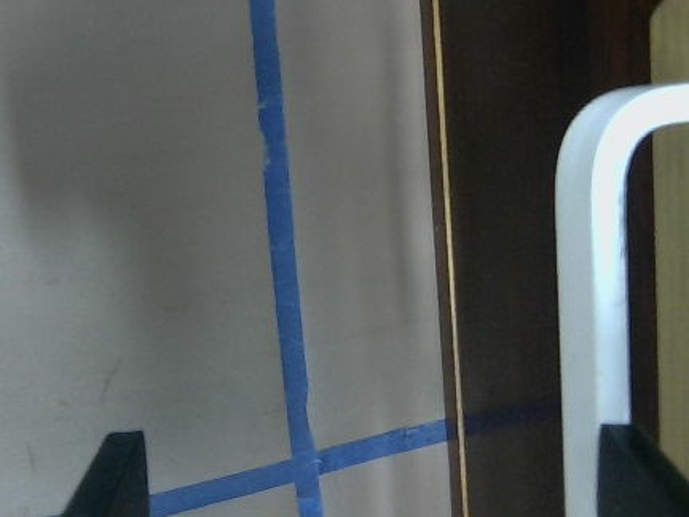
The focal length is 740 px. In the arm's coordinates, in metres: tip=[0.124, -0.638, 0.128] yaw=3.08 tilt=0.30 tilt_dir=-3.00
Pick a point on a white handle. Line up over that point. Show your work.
White handle: pixel (605, 131)
Spot straight below the gripper: (246, 313)
Gap right in the image ≈ 0.040 m
Gap up in the image ≈ 0.067 m
Image right, in the arm's axes = (cos(yaw), sin(yaw)) = (cos(3.08), sin(3.08)) = (-0.998, 0.062)
Image up, in the arm's axes = (-sin(yaw), cos(yaw)) = (-0.062, -0.998)
Move = gap right * image right + gap up * image up = 0.040 * (-0.998, 0.062) + 0.067 * (-0.062, -0.998) = (-0.044, -0.064) m
Target = tip + move = (0.124, -0.638) + (-0.044, -0.064) = (0.080, -0.702) m
Length of the move = sqrt((-0.044)^2 + (-0.064)^2) = 0.078 m
Lined up before the move (within 0.02 m)? 0.078 >= 0.02, so no
